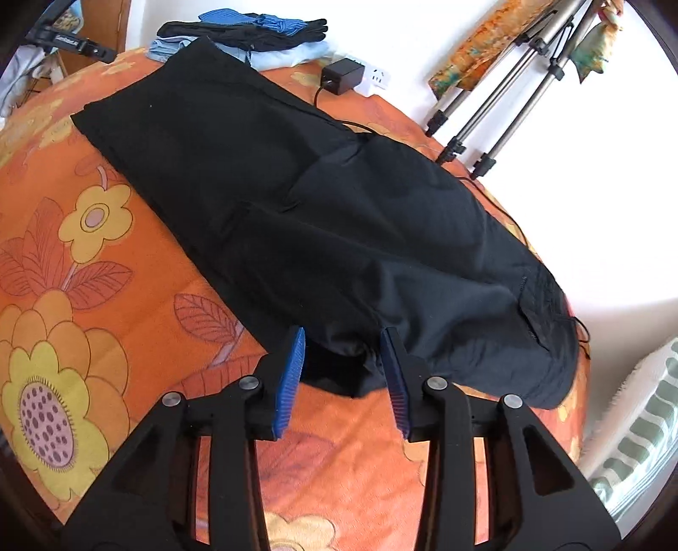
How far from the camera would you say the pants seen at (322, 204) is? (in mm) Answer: 194 mm
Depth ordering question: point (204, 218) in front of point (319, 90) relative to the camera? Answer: yes
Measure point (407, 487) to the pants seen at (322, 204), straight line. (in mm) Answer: 225 mm
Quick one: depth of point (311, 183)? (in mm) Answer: 195 mm
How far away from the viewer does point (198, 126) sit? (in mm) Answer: 193 mm
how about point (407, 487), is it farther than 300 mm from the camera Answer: no
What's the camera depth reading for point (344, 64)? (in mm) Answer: 306 mm
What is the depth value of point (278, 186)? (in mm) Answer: 187 mm
